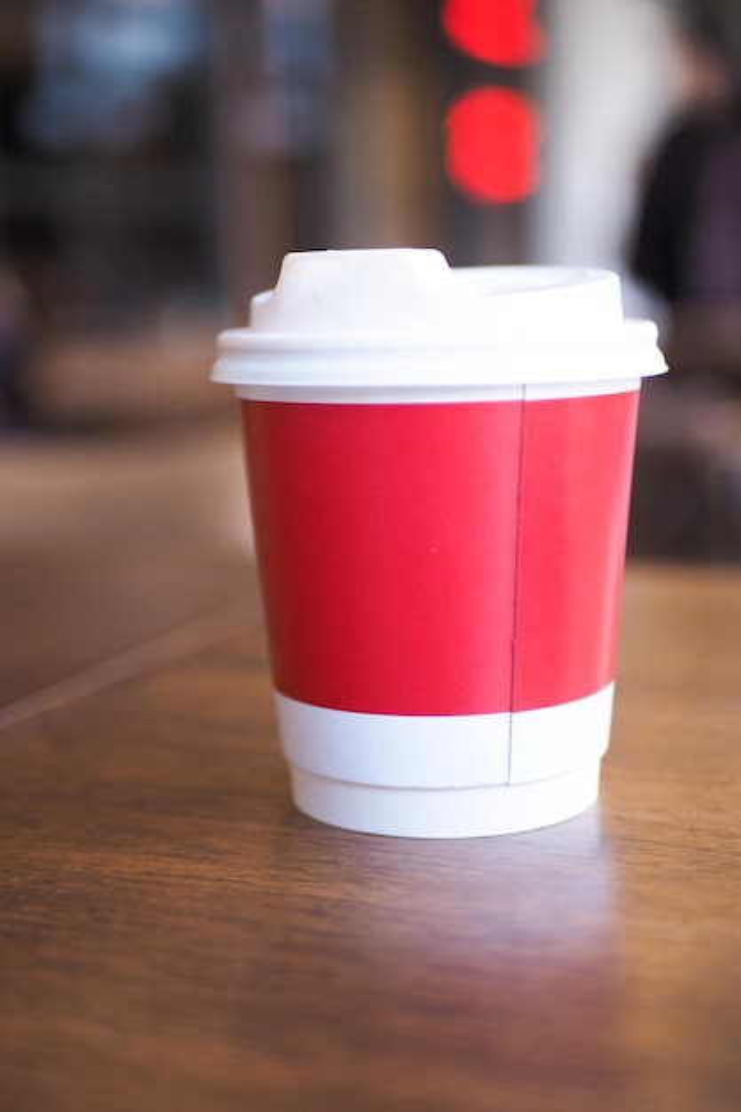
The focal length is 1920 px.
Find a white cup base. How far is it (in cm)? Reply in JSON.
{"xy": [446, 803], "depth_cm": 38.2}
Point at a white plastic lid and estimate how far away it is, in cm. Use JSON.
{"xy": [434, 324], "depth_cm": 36.3}
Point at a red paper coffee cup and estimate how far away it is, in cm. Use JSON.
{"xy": [439, 533], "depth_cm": 37.3}
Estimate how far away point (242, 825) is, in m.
0.393
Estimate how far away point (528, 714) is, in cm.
38.3
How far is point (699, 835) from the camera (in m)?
0.378
